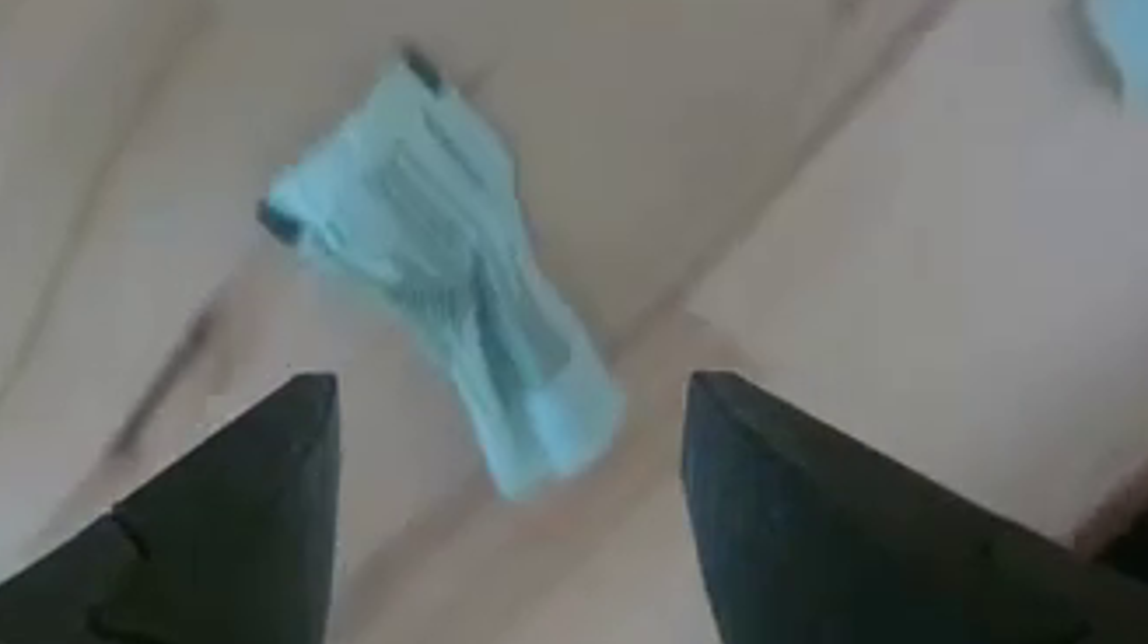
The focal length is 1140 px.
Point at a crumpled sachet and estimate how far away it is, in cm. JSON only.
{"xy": [442, 274], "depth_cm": 15.3}
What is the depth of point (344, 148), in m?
0.15
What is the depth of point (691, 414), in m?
0.11
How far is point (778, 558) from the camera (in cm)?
8.5
